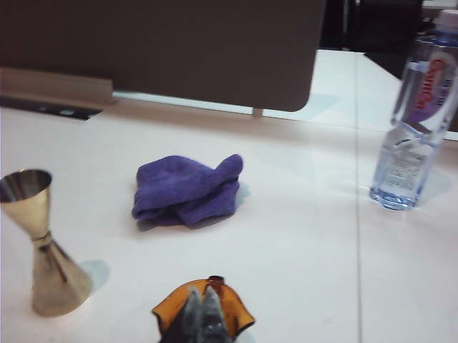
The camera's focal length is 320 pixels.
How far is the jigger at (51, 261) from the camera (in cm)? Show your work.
Real size ~ 13.3 cm
Edge pixels: (23, 170), (67, 312)
Size in the image = sqrt((67 - 23)**2 + (312 - 170)**2) = 149 px
Distance from the camera = focal length * real size / size in the image = 320 * 13.3 / 149 = 28.6 cm
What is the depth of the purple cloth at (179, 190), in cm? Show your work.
Real size ~ 12.3 cm
Edge pixels: (137, 191), (237, 189)
Size in the image = sqrt((237 - 137)**2 + (191 - 189)**2) = 100 px
Distance from the camera = focal length * real size / size in the image = 320 * 12.3 / 100 = 39.4 cm
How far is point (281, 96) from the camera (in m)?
0.641
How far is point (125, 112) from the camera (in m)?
0.701
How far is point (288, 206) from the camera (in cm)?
42.9
